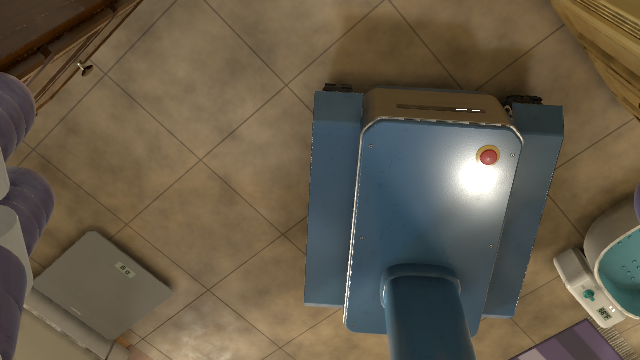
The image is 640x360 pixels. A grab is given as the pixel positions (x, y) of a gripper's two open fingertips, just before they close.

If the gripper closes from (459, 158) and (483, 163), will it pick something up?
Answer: No

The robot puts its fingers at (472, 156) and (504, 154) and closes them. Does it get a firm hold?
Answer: Yes

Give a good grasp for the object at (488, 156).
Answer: [[470, 159], [506, 152]]

